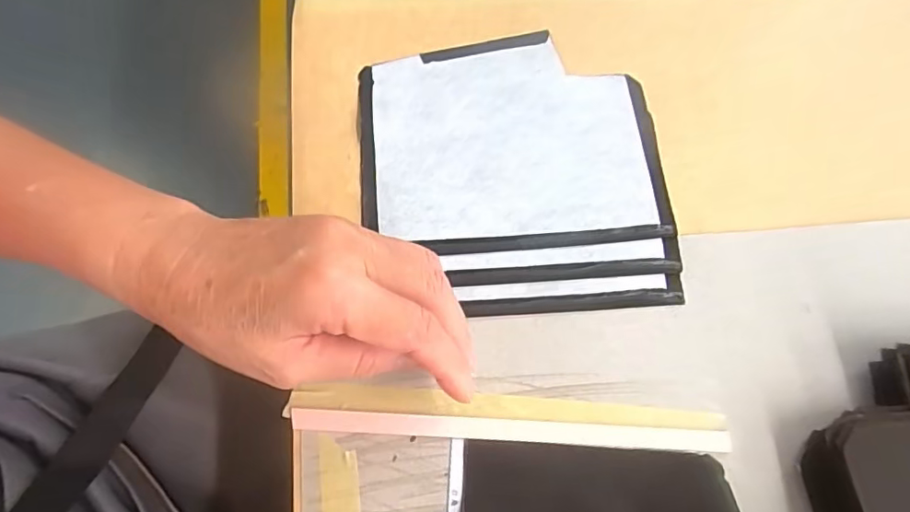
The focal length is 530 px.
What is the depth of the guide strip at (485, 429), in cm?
26.4
